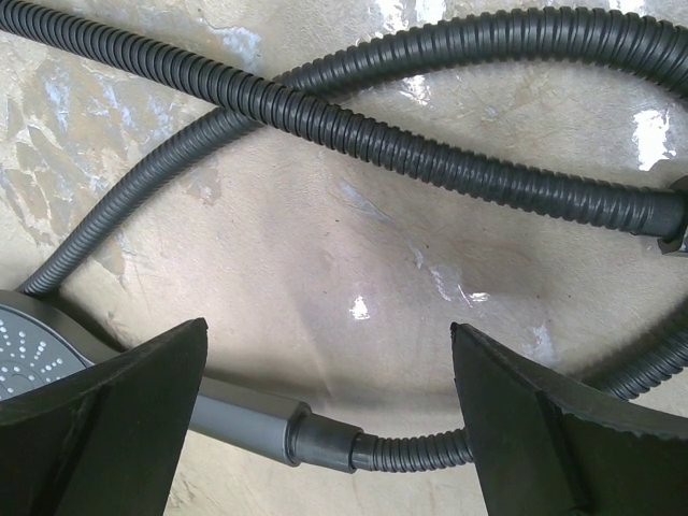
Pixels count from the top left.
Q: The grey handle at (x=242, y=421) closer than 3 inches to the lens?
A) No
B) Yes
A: A
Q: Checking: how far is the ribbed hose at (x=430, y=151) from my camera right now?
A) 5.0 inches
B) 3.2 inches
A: A
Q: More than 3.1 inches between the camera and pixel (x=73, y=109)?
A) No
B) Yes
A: B
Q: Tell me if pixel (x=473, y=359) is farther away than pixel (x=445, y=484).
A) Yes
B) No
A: B
